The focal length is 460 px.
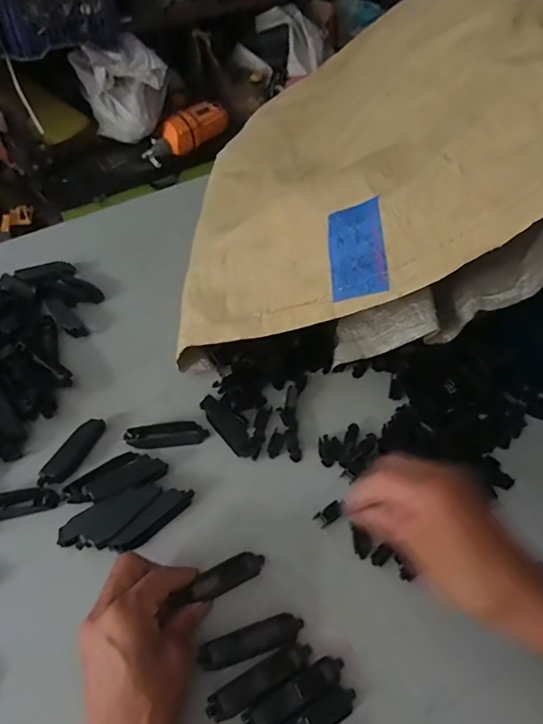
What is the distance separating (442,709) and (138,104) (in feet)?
5.780

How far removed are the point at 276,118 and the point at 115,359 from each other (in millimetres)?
516

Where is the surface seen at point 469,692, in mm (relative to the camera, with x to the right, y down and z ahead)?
(134, 223, 311)

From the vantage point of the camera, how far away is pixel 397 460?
1.011 feet

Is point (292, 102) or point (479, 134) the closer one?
point (479, 134)

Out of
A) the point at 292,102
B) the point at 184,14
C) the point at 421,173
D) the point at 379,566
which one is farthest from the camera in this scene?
the point at 184,14

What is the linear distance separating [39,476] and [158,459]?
103 mm

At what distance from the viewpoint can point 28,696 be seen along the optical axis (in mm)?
324

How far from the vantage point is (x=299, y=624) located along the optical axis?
340 mm

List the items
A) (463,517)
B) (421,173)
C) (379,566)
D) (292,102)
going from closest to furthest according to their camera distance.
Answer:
(463,517) → (379,566) → (421,173) → (292,102)

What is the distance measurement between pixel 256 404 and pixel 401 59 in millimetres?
475

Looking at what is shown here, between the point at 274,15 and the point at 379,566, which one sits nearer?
the point at 379,566

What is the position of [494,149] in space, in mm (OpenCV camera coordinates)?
(178, -169, 365)

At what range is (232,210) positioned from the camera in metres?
0.532

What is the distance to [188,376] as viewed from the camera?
0.480 metres

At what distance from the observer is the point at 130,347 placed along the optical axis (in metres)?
0.515

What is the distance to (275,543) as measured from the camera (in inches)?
14.82

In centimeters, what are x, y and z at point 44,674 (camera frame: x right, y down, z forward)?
(-16.6, 22.8, 33.5)

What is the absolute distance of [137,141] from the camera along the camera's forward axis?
1583 millimetres

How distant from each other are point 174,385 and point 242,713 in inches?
11.09

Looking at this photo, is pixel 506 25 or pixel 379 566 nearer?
pixel 379 566

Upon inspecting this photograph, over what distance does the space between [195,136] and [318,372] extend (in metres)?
1.491

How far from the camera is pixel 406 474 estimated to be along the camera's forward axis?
0.286 meters
